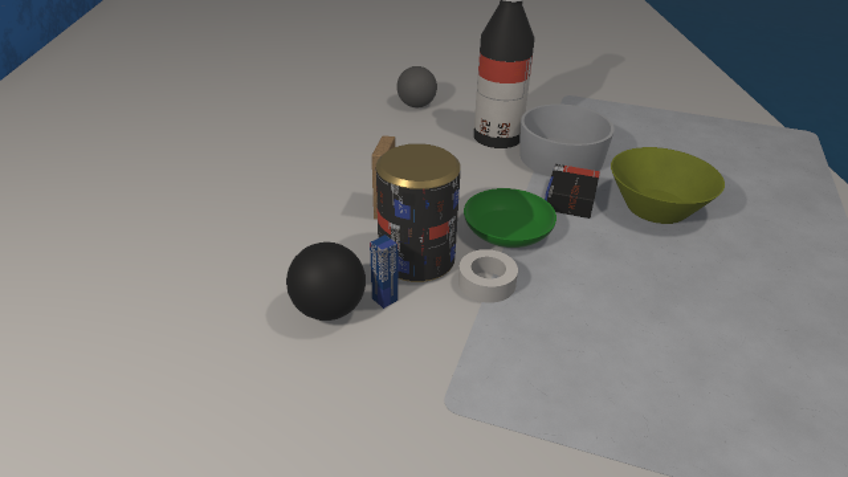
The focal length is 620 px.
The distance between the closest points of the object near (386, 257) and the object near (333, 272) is 0.6cm.
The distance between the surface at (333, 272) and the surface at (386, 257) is 4.8cm.
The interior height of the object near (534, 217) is 1.8cm.
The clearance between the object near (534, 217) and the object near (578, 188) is 0.9cm.
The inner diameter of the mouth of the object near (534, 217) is 9.0cm.
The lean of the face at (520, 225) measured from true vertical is 90 deg.
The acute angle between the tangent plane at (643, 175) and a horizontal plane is 58 deg.
